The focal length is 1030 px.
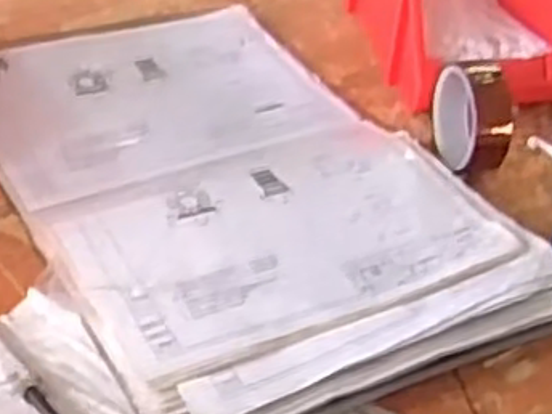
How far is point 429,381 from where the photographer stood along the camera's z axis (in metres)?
0.682

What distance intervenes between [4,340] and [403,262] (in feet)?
0.905

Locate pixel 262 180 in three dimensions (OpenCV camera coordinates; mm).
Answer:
(-11, -20, 802)

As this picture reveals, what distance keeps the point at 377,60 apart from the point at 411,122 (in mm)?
106

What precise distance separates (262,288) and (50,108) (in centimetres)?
28.9

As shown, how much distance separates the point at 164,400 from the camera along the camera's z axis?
61.9 cm

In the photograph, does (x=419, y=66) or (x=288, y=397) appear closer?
(x=288, y=397)

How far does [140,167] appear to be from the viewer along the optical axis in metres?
0.823

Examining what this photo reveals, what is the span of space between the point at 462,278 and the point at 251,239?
150 millimetres

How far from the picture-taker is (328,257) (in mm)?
724

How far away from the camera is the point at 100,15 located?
1036mm

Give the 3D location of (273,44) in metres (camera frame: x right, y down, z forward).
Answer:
(-0.002, -0.153, 0.988)

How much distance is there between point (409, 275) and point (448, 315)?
43 mm

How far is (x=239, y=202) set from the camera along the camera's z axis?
76.2 cm

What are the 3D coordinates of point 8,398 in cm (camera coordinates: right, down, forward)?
(-16.5, 11.9, 63.5)

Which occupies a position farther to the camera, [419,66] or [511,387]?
[419,66]

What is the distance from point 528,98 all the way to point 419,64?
0.362 feet

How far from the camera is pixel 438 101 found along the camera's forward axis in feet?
2.874

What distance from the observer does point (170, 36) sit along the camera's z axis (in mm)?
976

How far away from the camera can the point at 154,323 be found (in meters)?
0.654
